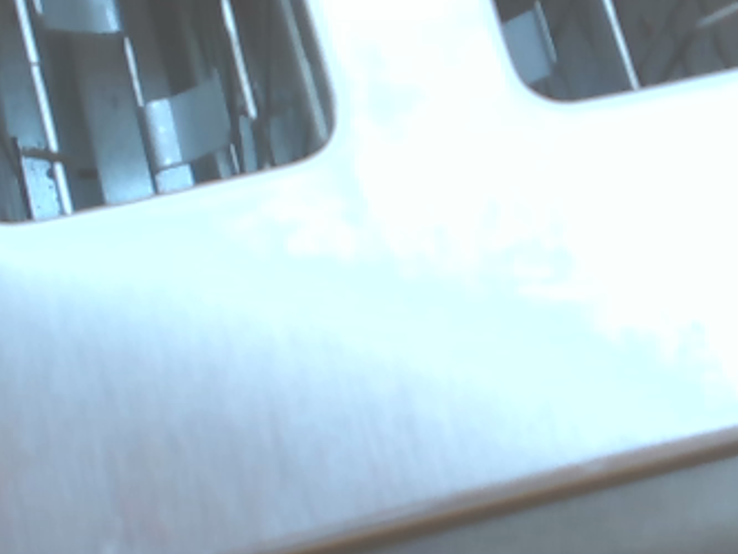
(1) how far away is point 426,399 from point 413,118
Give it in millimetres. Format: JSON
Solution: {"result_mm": 28}
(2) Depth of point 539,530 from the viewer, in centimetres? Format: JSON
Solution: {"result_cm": 12.5}
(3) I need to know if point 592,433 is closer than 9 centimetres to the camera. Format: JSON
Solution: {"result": false}
